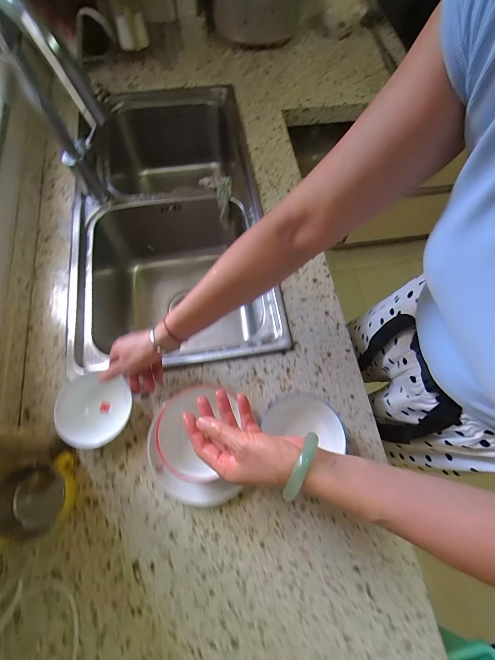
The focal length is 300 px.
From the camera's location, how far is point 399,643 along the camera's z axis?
1.355 feet

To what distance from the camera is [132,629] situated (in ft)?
1.34

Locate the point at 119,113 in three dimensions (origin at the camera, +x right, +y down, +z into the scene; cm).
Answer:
(-33.0, -55.8, 78.3)

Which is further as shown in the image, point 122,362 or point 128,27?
point 128,27

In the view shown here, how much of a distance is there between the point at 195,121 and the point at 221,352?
2.375ft

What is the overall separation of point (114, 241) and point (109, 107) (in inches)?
13.58

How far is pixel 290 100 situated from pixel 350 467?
89.7 centimetres

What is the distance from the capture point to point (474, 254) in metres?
0.23

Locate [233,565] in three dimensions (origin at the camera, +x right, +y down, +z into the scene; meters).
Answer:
(-0.021, 0.340, 0.439)

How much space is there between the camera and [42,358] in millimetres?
538

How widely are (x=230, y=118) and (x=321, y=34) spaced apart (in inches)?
14.19

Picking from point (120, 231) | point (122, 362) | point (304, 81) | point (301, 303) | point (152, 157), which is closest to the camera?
point (122, 362)

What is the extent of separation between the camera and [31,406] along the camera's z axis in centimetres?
50.8

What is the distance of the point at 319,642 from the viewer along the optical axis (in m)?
0.41

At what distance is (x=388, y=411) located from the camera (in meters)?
0.54

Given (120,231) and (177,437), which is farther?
(120,231)

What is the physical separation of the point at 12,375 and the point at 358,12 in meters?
1.30

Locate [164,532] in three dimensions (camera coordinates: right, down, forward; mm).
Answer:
(-123, 299, 450)

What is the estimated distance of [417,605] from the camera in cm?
42.8

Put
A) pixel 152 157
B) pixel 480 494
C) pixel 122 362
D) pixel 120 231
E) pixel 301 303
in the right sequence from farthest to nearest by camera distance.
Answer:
pixel 152 157, pixel 120 231, pixel 301 303, pixel 122 362, pixel 480 494

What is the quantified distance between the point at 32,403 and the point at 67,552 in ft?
0.77

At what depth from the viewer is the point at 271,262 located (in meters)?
0.37

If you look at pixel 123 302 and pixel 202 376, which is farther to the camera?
pixel 123 302
